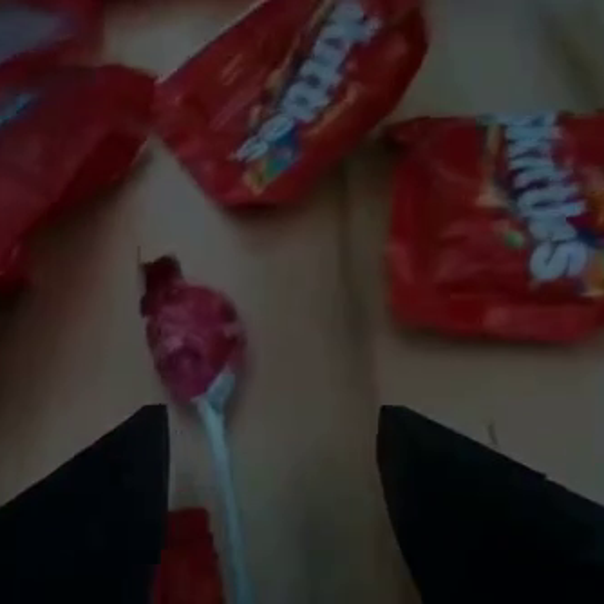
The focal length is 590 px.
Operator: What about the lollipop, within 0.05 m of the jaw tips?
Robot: Yes
